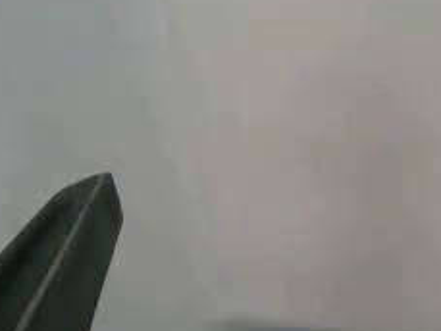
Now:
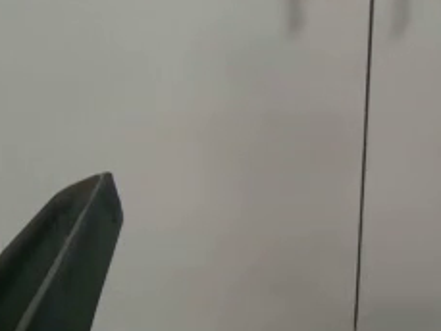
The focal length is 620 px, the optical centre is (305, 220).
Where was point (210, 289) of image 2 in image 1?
[422, 284]
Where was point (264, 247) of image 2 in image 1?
out of view
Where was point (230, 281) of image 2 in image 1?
out of view
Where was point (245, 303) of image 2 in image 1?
out of view
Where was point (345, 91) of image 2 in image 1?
out of view
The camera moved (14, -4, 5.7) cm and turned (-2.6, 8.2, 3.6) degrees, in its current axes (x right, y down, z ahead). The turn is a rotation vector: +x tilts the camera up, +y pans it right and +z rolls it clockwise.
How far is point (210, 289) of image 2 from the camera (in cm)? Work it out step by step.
Same point in image 1: (422, 284)
Lens distortion: small
Corrected for the turn = (422, 284) rotated by (2.6, -8.2, -3.6) degrees = (335, 250)
Parallax in x = 335 - 210 = 125 px
Pixels from centre = 335 - 305 = 30 px
Depth = (focal length * move right - pixels from centre * move ahead) / parallax = (620 * 14 - 30 * 5.7) / 125 = (8680 - 171) / 125 = 8509 / 125 = 68.1 cm
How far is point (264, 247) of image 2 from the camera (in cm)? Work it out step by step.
Same point in image 1: out of view, so can't triangulate
Estimated depth: about 63.7 cm
